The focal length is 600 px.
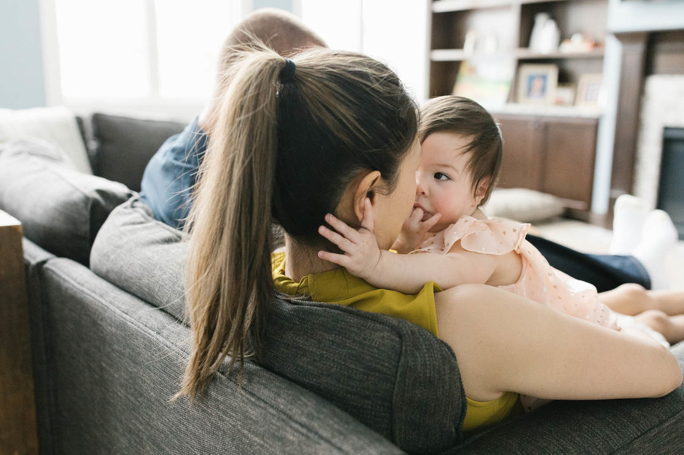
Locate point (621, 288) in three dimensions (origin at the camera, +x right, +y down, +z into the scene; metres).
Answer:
(0.83, 0.18, 1.78)

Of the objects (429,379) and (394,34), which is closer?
(429,379)

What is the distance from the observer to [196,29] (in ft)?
18.0

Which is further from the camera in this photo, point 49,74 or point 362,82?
point 49,74

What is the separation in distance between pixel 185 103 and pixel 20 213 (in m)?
4.03

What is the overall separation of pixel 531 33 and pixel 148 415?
5164 mm

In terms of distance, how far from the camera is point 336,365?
0.74m

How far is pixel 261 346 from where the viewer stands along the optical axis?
0.81 m

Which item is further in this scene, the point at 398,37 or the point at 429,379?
the point at 398,37

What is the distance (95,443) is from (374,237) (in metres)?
0.76

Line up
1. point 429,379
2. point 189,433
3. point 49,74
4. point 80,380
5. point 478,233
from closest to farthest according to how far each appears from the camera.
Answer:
point 429,379 < point 189,433 < point 478,233 < point 80,380 < point 49,74

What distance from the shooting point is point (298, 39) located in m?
1.82

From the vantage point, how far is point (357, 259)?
2.70 feet

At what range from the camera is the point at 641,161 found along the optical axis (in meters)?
4.32

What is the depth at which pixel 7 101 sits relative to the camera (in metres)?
4.23

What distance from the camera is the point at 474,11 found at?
590cm

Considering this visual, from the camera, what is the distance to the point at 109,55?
5.02m

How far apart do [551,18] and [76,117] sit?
161 inches

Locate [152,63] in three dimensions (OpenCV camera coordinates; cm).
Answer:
(-160, -139, 514)

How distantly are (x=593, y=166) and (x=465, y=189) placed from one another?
12.6ft

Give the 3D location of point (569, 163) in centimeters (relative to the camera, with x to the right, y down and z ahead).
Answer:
(179, -50, 472)

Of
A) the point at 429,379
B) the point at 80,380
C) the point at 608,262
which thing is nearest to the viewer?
the point at 429,379

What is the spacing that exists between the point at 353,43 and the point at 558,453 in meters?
6.28
